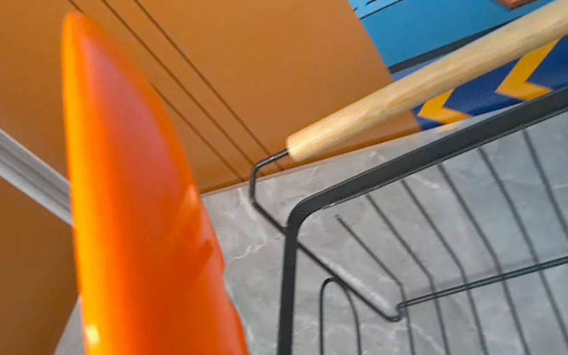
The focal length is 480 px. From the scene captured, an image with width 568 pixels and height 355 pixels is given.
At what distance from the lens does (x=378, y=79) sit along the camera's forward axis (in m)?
0.53

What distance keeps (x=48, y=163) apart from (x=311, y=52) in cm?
52.5

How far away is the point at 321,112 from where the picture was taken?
0.59 m

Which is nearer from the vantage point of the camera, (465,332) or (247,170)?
(465,332)

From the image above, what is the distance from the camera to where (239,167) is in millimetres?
702

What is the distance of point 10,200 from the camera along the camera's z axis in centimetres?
76.1

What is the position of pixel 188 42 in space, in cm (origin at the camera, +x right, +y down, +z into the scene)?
(-11.3, -14.7, 54.2)

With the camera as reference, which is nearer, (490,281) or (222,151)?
(490,281)

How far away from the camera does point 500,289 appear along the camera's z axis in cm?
39.9

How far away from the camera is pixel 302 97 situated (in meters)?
0.57

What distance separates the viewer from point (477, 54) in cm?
27.5

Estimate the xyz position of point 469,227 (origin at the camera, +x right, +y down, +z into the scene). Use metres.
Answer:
(0.166, 0.042, 0.448)

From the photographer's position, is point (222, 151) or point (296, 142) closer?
point (296, 142)

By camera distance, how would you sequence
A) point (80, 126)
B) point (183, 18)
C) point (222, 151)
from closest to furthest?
point (80, 126) → point (183, 18) → point (222, 151)

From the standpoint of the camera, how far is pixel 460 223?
453mm

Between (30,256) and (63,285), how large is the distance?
0.07m

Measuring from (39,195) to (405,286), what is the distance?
64.2cm

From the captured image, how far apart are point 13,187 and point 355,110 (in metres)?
0.69

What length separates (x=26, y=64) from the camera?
2.024ft

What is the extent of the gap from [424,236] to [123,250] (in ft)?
1.43

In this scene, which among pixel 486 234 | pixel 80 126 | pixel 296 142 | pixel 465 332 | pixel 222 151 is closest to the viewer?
pixel 80 126

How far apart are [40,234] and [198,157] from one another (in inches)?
12.85

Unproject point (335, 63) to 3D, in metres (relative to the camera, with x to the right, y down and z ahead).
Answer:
(0.054, -0.118, 0.528)
